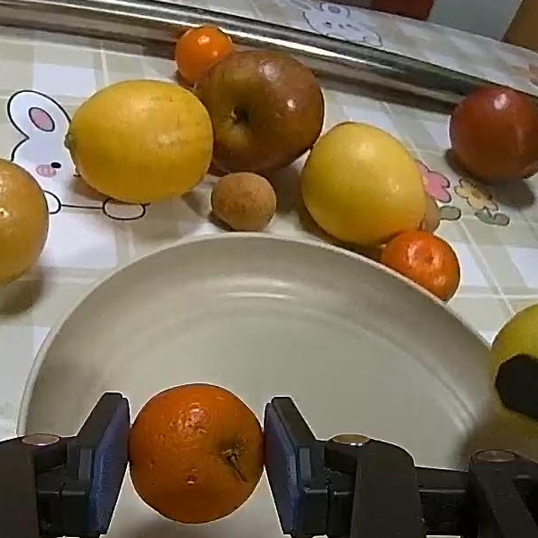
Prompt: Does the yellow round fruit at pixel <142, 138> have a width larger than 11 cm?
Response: No.

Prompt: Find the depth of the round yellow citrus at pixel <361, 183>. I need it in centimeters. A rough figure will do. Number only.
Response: 29

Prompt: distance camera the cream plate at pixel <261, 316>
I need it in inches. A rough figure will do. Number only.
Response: 10

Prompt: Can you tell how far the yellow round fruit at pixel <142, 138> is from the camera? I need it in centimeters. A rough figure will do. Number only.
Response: 27

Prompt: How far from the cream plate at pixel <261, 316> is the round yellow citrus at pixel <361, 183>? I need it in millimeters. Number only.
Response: 82

